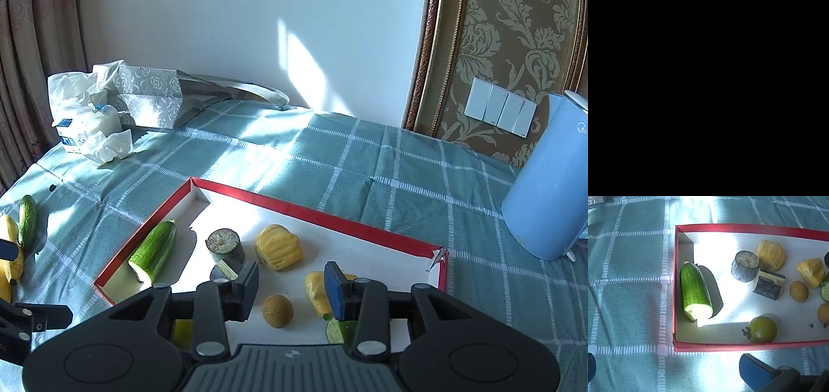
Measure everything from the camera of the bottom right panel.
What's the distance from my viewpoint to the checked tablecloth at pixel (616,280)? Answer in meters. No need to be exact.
It's about 0.29 m away.
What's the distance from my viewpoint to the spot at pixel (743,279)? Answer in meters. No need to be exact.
It's about 0.30 m away.
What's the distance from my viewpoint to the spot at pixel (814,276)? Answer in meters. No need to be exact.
It's about 0.30 m away.
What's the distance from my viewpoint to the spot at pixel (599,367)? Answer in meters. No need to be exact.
It's about 0.22 m away.
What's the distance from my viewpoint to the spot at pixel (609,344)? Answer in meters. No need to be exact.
It's about 0.24 m away.
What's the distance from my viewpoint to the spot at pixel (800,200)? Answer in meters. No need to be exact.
It's about 0.47 m away.
